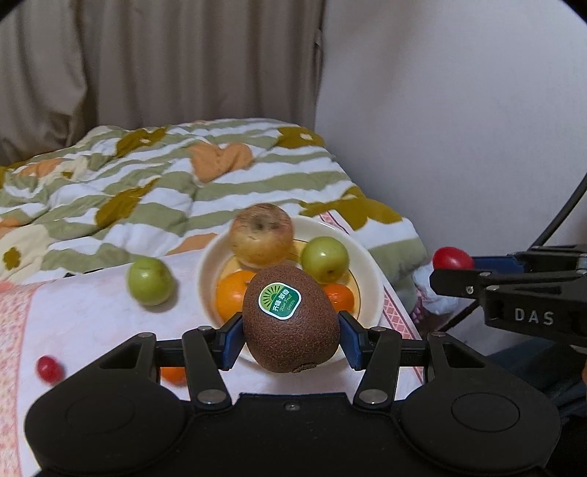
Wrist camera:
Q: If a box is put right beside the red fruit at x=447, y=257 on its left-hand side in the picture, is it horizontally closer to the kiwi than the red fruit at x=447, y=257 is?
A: yes
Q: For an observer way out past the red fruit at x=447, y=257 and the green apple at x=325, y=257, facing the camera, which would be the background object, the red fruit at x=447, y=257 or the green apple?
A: the red fruit
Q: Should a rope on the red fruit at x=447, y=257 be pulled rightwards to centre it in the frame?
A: no
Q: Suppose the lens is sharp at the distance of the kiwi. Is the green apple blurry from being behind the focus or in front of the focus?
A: behind the focus
